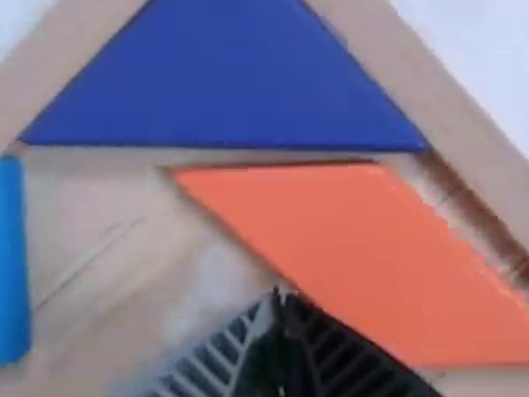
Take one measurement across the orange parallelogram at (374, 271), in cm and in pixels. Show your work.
True size ≈ 2.4 cm
Endpoints: (336, 317), (431, 204)
Apparent size = √((431 - 336)² + (317 - 204)²) = 148 px
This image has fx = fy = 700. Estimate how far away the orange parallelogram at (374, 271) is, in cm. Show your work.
Depth = focal length · true size / apparent size = 700 · 2.4 / 148 = 11.4 cm
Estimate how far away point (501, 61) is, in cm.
11.6
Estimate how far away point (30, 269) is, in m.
0.12
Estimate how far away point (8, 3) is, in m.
0.12
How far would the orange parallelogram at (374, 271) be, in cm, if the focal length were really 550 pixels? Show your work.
Depth = focal length · true size / apparent size = 550 · 2.4 / 148 = 8.9 cm
